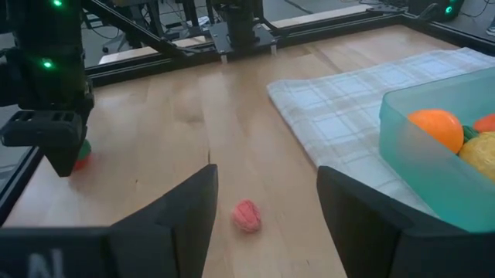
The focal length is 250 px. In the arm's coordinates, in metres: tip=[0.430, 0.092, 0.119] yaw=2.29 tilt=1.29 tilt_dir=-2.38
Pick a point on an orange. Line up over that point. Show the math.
Orange: at (435, 120)
Where the gripper would land: below the picture
Error right in the picture ≈ 0.157 m
Error up in the picture ≈ 0.119 m
Picture right, in the arm's axes = (cos(yaw), sin(yaw)) = (cos(2.29), sin(2.29)) = (-0.659, 0.752)
Picture up, in the arm's axes = (-sin(yaw), cos(yaw)) = (-0.752, -0.659)
Move = error right · picture right + error up · picture up = 0.157 · (-0.659, 0.752) + 0.119 · (-0.752, -0.659) = (-0.193, 0.040) m
Goal = tip + move = (0.430, 0.092) + (-0.193, 0.040) = (0.237, 0.132) m
Distance to move = √((-0.193)² + 0.040²) = 0.197 m
Lined up already (within 0.02 m)? 0.197 ≥ 0.02, so no
